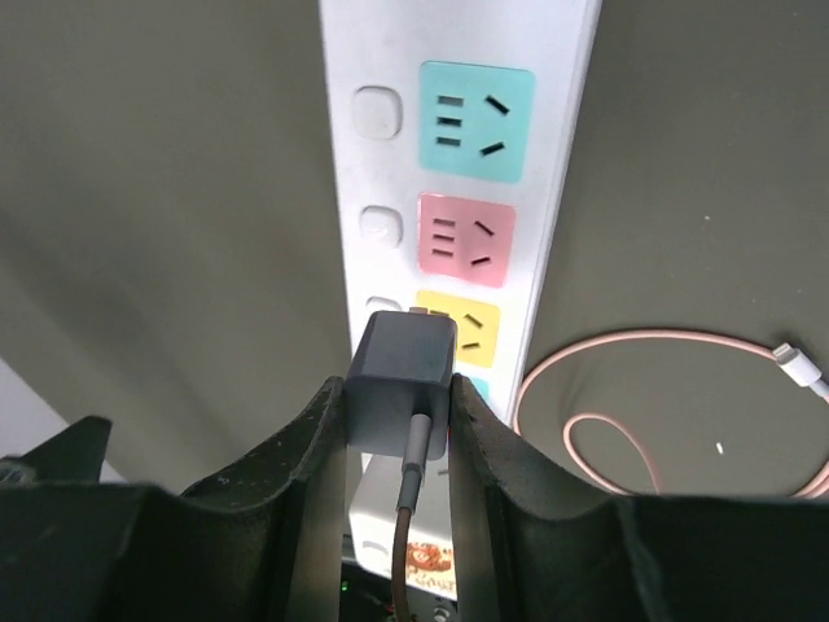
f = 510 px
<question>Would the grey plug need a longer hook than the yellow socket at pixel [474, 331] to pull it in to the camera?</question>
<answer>No</answer>
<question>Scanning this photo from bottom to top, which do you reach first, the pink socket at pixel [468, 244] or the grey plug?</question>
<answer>The grey plug</answer>
